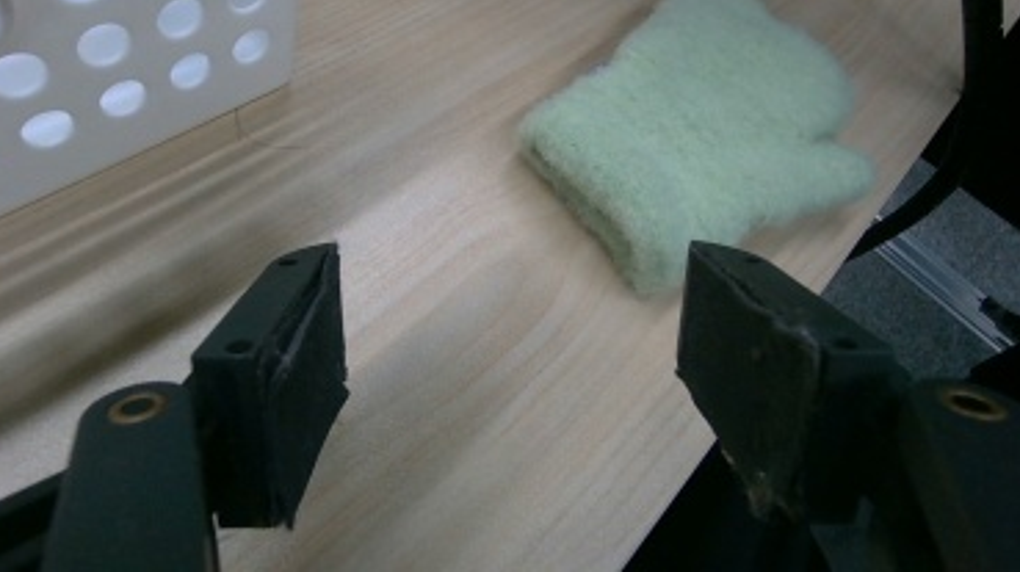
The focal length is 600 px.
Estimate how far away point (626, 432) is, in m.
0.138
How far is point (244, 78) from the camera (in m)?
0.144
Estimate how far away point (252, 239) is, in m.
0.138
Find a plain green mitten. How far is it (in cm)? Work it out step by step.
Location: (697, 158)
Opposite edges: (623, 39), (775, 226)
Size in pixels = √((775 − 623)² + (226 − 39)²) = 241 px
Real size ≈ 7.3 cm
Distance = focal length × real size / size in pixels = 600 × 7.3 / 241 = 18.2 cm
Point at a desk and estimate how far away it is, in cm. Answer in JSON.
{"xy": [460, 283], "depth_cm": 14.6}
